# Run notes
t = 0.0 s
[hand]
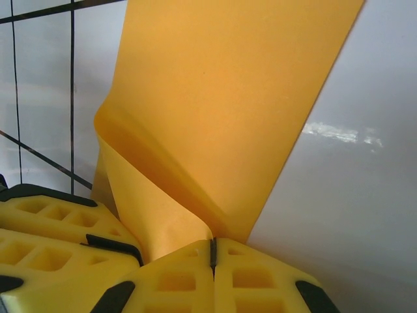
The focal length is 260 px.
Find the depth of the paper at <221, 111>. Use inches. It's 3.5 inches away.
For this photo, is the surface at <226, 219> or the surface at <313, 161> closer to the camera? It looks like the surface at <313, 161> is nearer.
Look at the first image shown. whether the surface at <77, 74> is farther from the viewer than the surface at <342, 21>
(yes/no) Yes
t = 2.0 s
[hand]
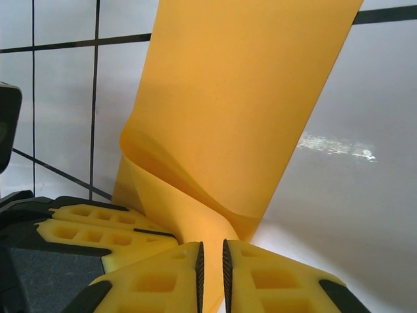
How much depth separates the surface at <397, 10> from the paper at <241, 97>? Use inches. 1.3 inches behind.
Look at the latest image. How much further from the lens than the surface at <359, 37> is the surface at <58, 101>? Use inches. Estimated 4.8 inches.
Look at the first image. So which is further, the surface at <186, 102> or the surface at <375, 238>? The surface at <186, 102> is further away.
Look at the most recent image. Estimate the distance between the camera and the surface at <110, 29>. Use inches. That's 6.2 inches.
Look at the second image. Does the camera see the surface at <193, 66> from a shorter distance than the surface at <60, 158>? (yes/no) Yes
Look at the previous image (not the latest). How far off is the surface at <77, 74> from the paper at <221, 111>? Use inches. I get 4.1 inches.
